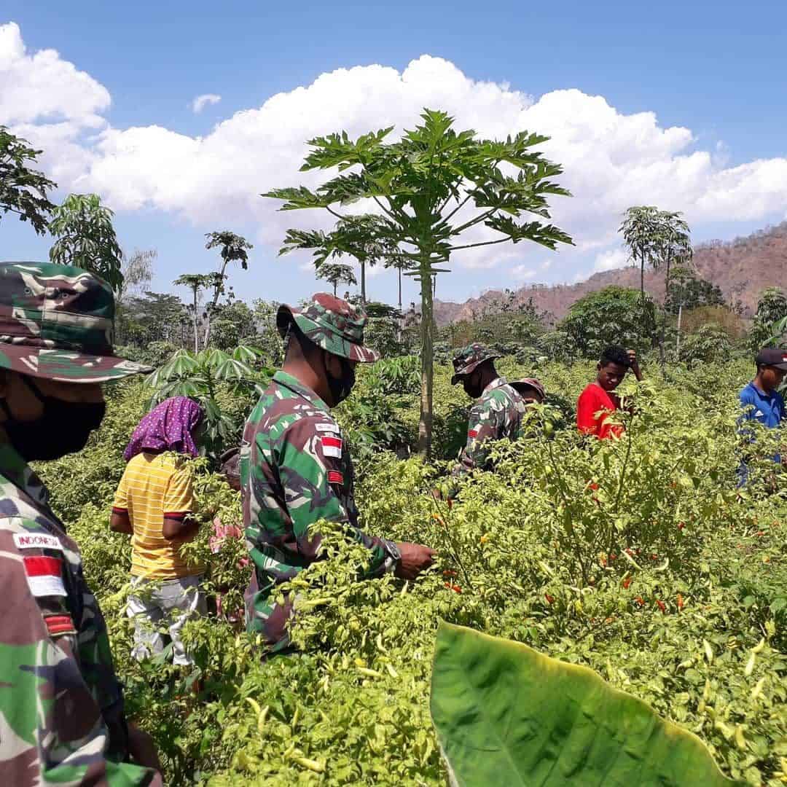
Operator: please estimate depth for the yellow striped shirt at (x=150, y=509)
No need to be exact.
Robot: 11 feet.
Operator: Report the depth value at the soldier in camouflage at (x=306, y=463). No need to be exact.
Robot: 8 feet.
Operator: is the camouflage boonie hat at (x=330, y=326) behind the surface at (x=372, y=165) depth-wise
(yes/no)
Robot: No.
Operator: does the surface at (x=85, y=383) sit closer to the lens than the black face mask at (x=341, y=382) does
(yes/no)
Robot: Yes.
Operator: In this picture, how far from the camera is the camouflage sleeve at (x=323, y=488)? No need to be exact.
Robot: 8 feet.
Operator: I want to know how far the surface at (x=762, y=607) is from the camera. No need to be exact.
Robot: 7 feet.
